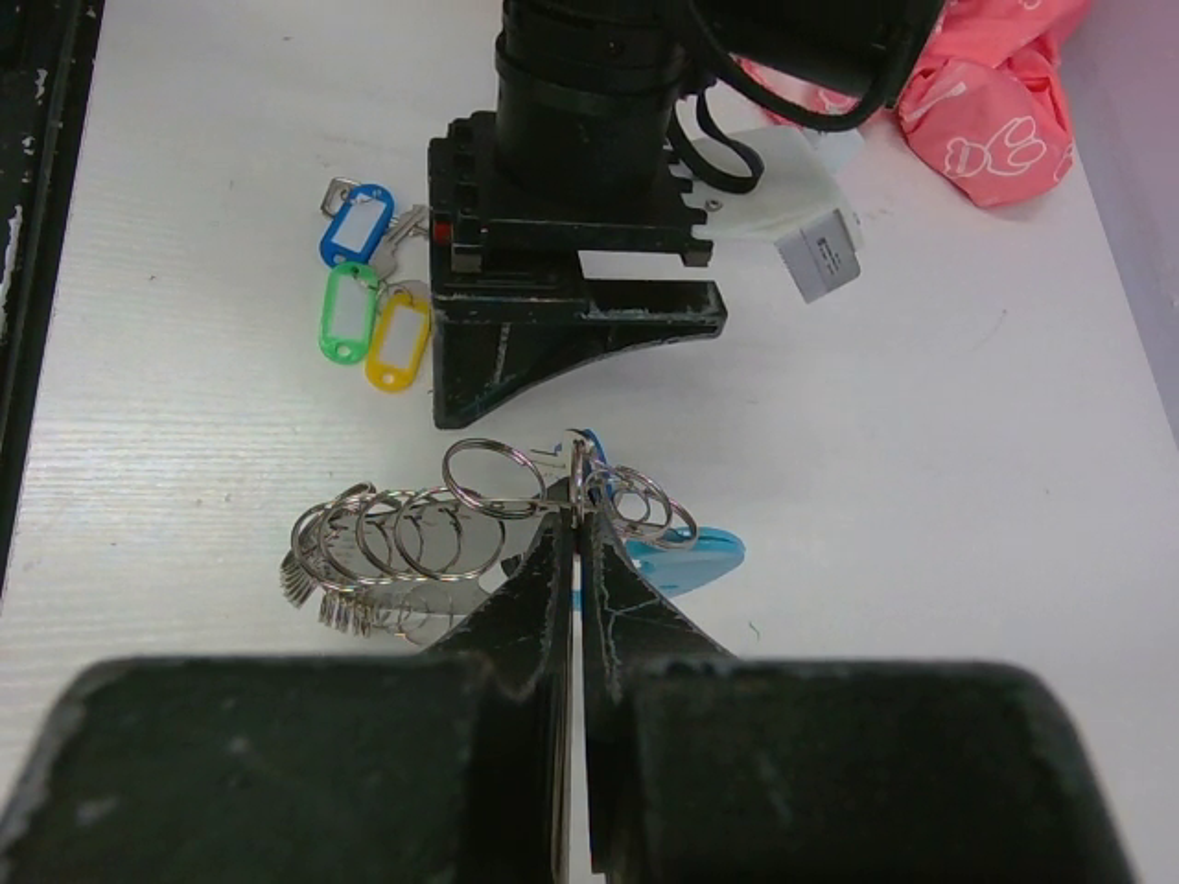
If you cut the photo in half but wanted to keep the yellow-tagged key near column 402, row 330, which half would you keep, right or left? Left
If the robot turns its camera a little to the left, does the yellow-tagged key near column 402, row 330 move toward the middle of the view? Yes
